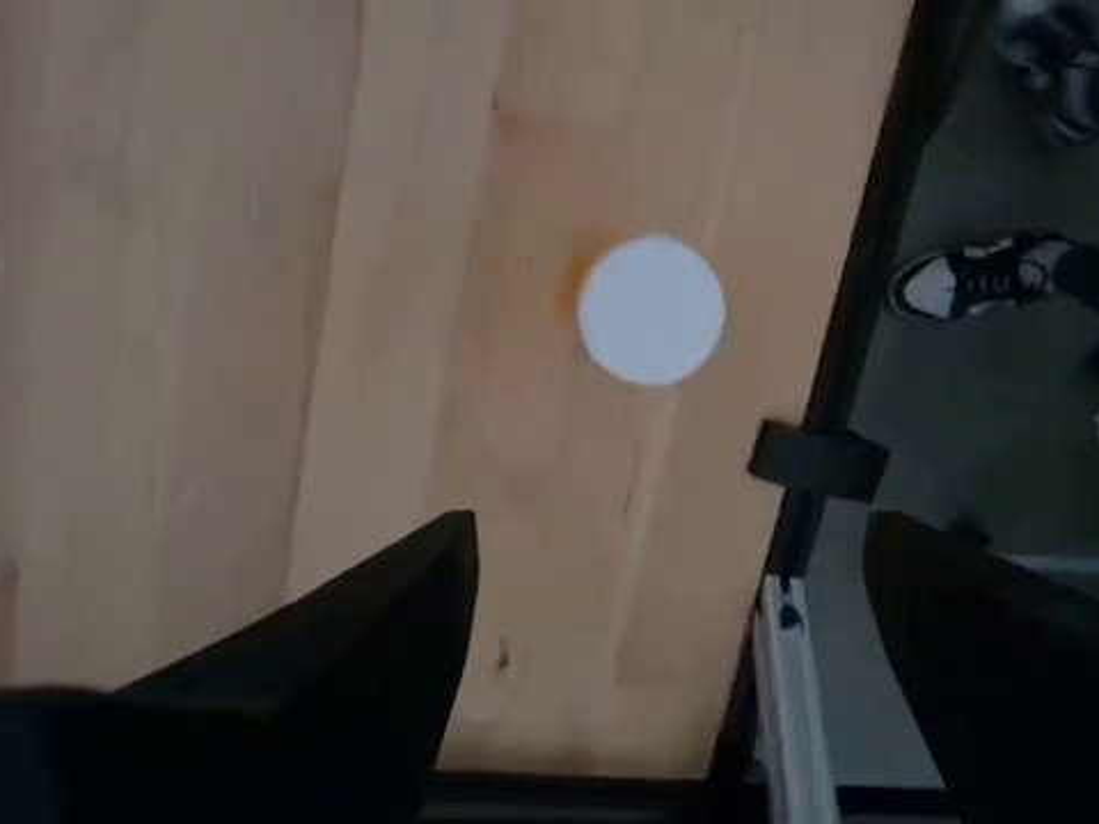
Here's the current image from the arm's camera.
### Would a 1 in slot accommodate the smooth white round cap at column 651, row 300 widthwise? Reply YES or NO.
NO

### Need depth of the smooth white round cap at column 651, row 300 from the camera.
0.224 m

